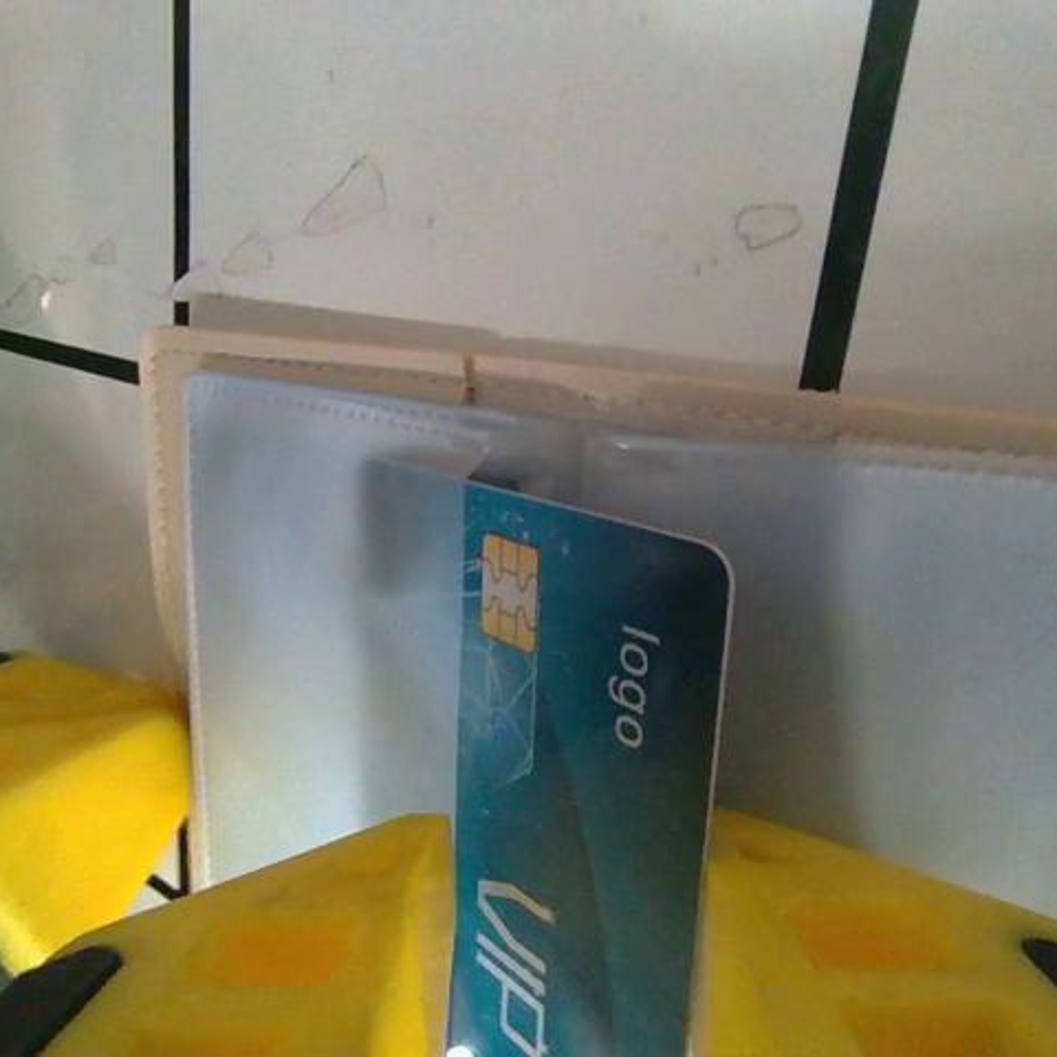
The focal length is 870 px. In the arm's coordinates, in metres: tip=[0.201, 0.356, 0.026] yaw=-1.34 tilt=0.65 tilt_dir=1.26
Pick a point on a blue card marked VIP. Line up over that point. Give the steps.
Blue card marked VIP: at (593, 615)
Going straight down, the gripper lands at: (560, 858)
Gap right in the image ≈ 0.007 m
Gap up in the image ≈ 0.028 m
Image right, in the arm's axes = (cos(yaw), sin(yaw)) = (cos(-1.34), sin(-1.34)) = (0.229, -0.973)
Image up, in the arm's axes = (-sin(yaw), cos(yaw)) = (0.973, 0.229)
Move = gap right * image right + gap up * image up = 0.007 * (0.229, -0.973) + 0.028 * (0.973, 0.229) = (0.029, 0.000) m
New position = tip + move = (0.201, 0.356) + (0.029, 0.000) = (0.230, 0.356) m
Length of the move = sqrt(0.029^2 + 0.000^2) = 0.029 m
Lined up before moving (within 0.02 m)? 0.029 >= 0.02, so no
